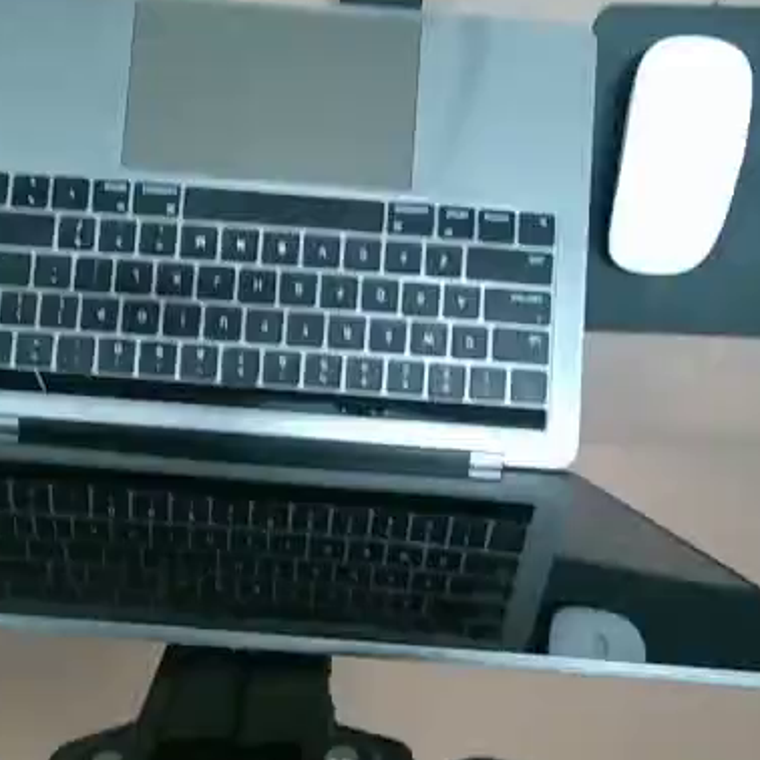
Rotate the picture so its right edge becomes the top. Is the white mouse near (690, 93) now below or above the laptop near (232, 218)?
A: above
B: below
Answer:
A
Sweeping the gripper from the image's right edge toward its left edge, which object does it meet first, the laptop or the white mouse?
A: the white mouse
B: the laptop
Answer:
A
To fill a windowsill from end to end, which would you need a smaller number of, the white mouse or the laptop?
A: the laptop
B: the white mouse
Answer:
A
